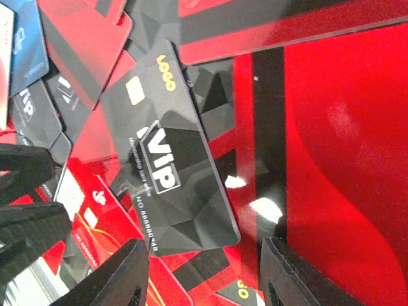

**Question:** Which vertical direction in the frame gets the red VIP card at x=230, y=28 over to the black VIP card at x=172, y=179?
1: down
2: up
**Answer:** 1

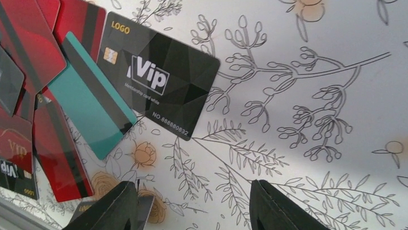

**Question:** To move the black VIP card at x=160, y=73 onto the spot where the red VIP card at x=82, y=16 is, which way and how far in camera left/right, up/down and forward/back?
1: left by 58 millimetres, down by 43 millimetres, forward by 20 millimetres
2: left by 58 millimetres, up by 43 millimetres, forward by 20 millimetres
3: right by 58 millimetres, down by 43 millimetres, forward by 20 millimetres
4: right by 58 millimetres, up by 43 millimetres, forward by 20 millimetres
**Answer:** 2

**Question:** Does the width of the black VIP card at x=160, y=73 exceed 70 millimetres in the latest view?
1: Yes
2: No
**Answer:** 2

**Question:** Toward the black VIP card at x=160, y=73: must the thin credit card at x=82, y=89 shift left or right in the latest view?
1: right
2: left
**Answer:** 1

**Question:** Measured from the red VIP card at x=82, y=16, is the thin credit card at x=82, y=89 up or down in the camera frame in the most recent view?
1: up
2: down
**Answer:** 2

